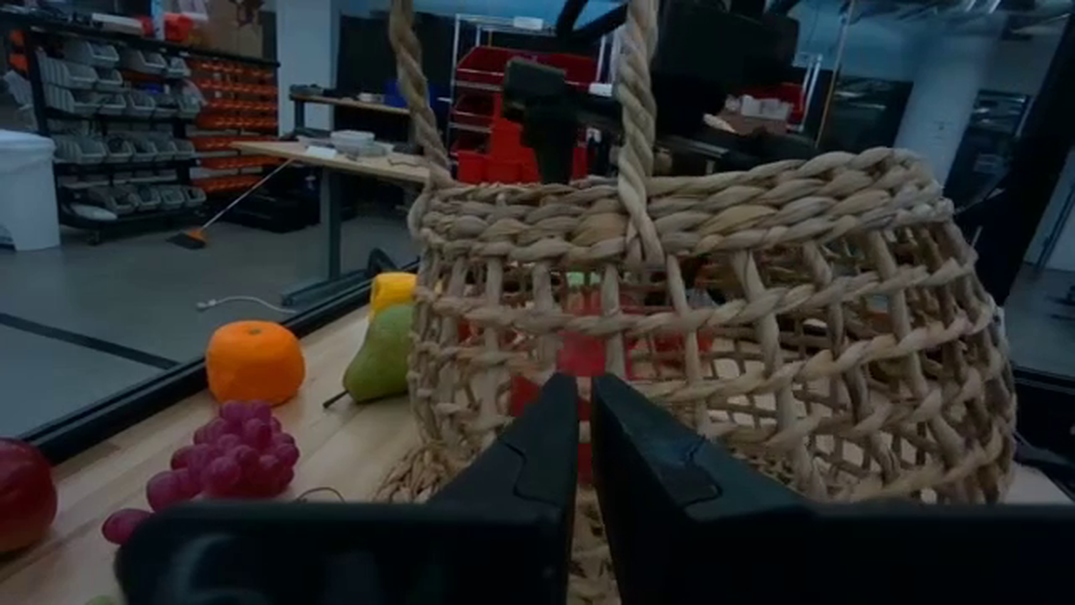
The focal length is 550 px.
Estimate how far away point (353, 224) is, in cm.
377.1
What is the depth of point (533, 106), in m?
0.298
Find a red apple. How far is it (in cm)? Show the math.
Location: (27, 489)
Opposite edges: (28, 446), (28, 545)
Apparent size = 545 - 446 = 99 px
Physical size ≈ 5.1 cm
Depth = focal length · physical size / apparent size = 550 · 5.1 / 99 = 28.3 cm
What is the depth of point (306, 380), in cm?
49.4
